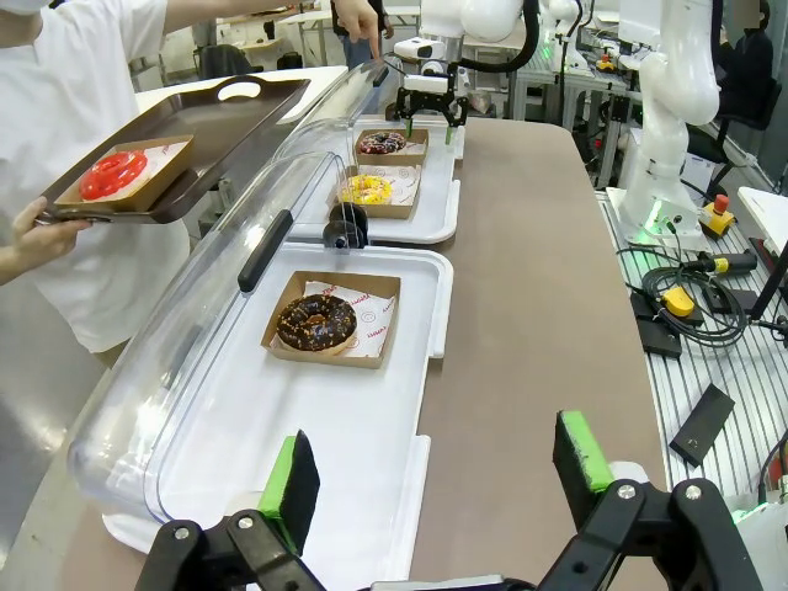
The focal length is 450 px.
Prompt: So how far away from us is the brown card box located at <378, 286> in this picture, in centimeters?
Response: 56.1

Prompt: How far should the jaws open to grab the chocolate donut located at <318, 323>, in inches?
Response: 3.6

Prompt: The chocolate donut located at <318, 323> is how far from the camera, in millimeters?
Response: 511

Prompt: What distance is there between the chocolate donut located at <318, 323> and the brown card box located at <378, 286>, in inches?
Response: 3.8

